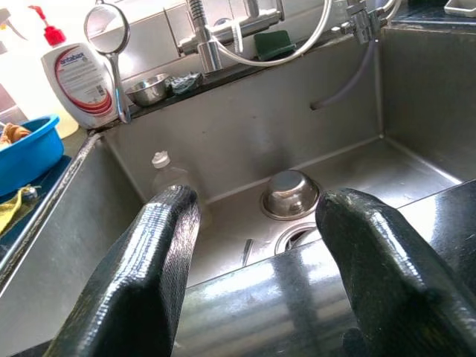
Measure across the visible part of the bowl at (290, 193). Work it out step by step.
True span: about 10.2 cm
Edges: (279, 219), (301, 172)
Span in pixels = sqrt((301 - 279)^2 + (219 - 172)^2) = 52 px
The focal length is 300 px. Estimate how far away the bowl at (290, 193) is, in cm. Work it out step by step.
Depth = focal length * true span / span in pixels = 300 * 10.2 / 52 = 58.8 cm
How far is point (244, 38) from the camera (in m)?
0.535
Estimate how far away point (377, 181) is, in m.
0.536
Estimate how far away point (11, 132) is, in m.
0.447
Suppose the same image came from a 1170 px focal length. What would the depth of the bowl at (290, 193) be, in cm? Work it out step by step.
Depth = focal length * true span / span in pixels = 1170 * 10.2 / 52 = 229.5 cm
